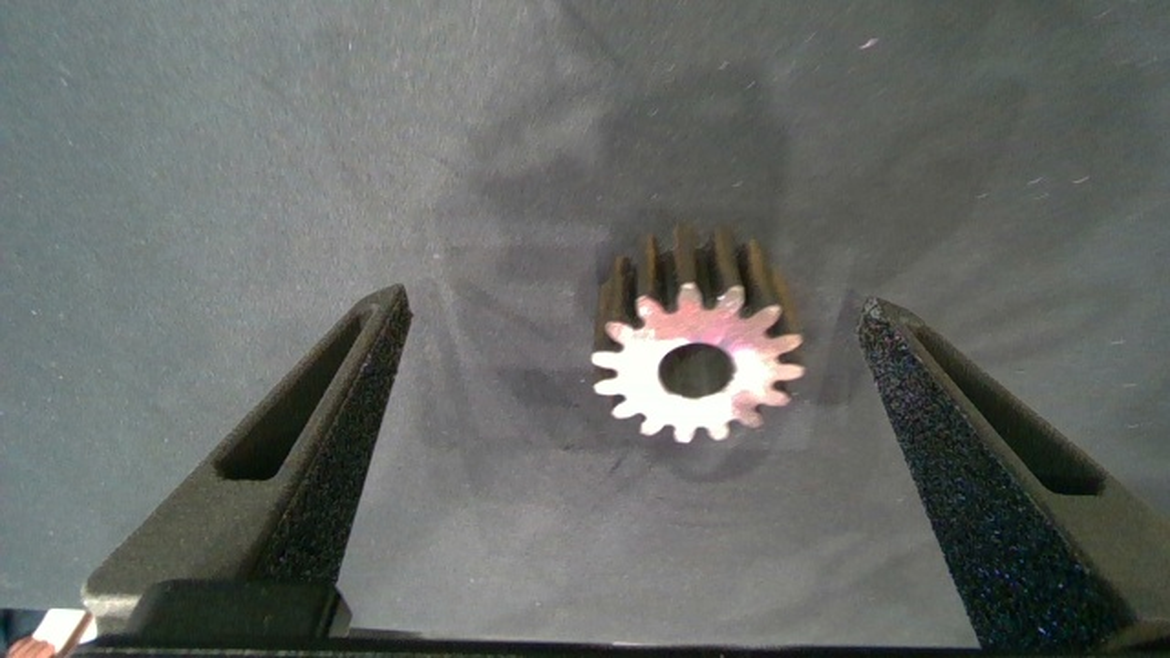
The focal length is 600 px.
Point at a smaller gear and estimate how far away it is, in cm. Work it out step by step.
Position in the image: (721, 377)
Edges: (690, 228), (701, 427)
Size in the image = sqrt((701 - 690)^2 + (427 - 228)^2) = 199 px
Real size: about 4.2 cm
Distance from the camera = focal length * real size / size in the image = 600 * 4.2 / 199 = 12.7 cm
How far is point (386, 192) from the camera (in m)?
0.13
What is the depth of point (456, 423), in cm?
16.9
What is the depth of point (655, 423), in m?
0.13
